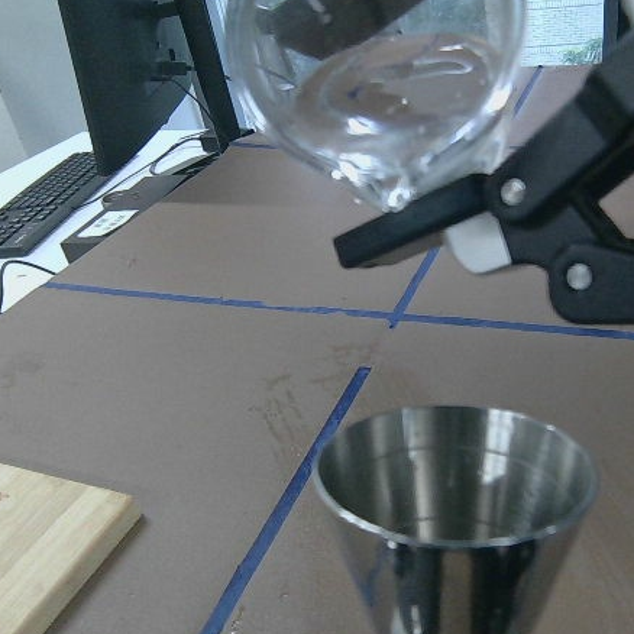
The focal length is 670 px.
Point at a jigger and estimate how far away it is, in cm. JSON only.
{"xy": [459, 503], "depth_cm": 19.7}
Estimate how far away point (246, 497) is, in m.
0.422
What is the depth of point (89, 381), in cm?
55.1
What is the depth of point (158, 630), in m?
0.352
